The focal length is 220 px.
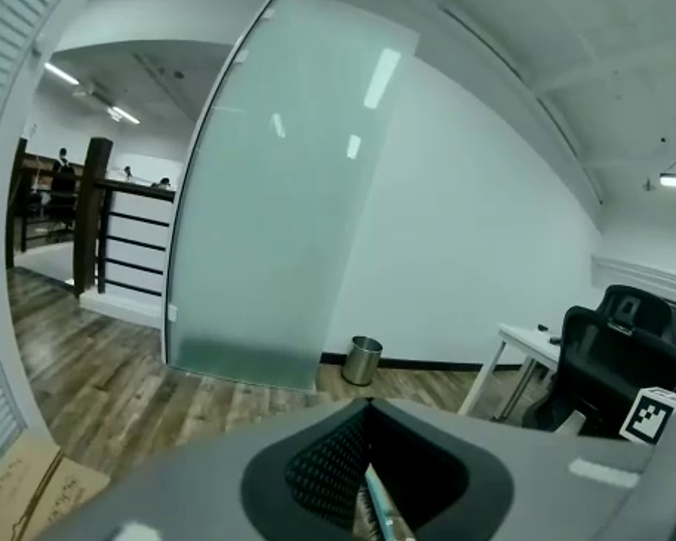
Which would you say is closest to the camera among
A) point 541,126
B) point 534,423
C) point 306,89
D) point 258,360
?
point 534,423

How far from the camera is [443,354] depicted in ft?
6.03

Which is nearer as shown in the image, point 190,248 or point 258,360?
point 190,248

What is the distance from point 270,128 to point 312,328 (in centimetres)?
105.7

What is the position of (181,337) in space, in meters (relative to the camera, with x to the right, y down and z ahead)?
(-0.881, 0.353, 1.097)

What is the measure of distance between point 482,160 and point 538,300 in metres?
1.75

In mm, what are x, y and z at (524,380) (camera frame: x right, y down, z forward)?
(1353, 794, 1181)

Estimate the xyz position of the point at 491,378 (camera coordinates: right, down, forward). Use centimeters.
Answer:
(159.9, 113.0, 184.3)

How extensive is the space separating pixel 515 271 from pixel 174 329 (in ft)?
9.18

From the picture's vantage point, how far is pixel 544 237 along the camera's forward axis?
6.059ft

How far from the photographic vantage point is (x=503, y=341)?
1006 millimetres

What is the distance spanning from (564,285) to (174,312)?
3.96 meters

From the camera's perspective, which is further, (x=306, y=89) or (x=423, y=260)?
(x=423, y=260)

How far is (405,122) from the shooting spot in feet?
4.60

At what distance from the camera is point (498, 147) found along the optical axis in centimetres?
156.5

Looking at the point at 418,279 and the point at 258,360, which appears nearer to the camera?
the point at 258,360

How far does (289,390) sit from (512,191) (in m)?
2.45

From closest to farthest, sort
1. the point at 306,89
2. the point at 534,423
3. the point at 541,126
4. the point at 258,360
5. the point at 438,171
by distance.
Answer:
the point at 534,423, the point at 306,89, the point at 258,360, the point at 438,171, the point at 541,126

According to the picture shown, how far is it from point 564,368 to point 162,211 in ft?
8.05

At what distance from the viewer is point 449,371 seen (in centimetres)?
191.0

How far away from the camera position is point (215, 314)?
1.11 meters

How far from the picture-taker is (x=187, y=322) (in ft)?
3.58

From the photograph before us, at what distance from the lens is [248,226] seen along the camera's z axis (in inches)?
42.25
